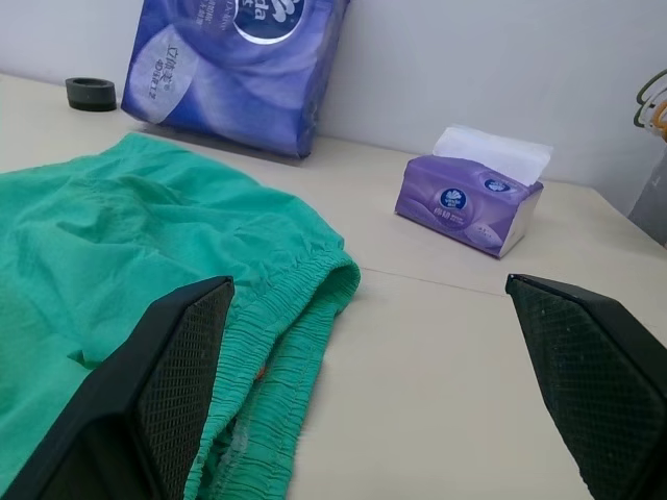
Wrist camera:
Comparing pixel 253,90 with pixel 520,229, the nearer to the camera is pixel 520,229.
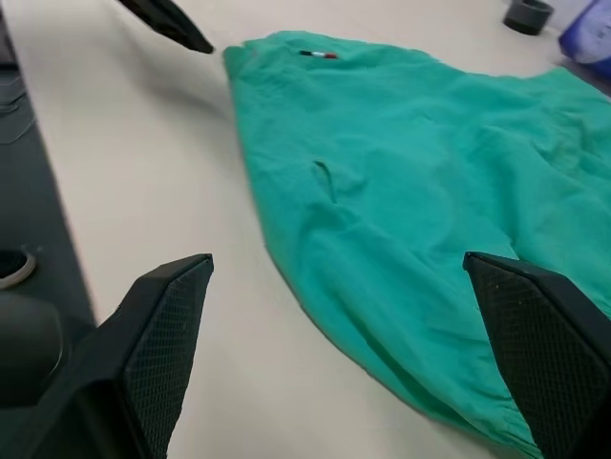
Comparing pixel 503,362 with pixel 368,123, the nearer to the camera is pixel 503,362.
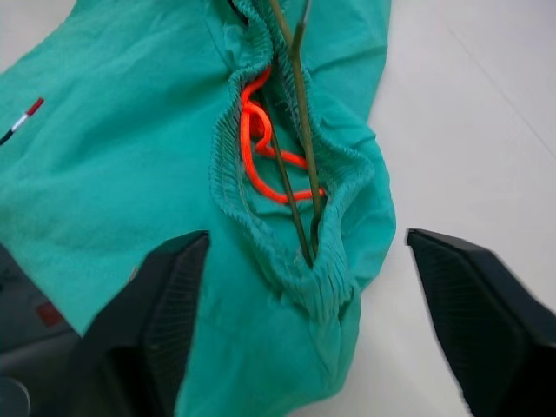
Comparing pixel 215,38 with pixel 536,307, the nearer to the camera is pixel 536,307.
